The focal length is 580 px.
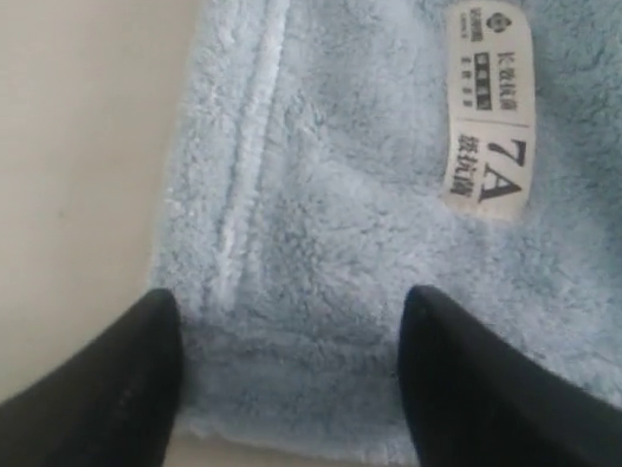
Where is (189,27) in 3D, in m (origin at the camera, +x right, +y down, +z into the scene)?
(-0.030, -0.051, 0.142)

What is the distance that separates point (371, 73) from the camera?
0.142 metres

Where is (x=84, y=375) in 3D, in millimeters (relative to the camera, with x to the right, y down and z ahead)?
(-31, 20, 81)

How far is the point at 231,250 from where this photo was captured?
12.8 centimetres

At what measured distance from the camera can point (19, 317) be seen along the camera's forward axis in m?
0.124

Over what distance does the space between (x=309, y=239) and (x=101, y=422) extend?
2.62 inches

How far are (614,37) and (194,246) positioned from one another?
113mm

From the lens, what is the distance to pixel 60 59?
0.138 m

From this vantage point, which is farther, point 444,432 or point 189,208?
point 189,208

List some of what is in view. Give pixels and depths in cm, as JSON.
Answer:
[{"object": "tag", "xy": [487, 111], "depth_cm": 14.2}, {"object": "stitched hem", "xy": [257, 123], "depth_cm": 13.7}, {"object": "towel", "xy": [362, 241], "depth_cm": 13.0}]

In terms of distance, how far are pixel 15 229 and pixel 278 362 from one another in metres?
0.065

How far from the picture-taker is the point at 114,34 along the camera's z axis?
0.140m

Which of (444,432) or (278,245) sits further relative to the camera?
(278,245)

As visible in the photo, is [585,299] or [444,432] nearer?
[444,432]

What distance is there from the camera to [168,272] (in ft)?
0.414

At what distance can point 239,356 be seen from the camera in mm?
124

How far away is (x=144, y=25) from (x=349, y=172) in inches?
2.47

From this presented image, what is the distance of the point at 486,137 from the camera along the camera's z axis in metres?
0.140
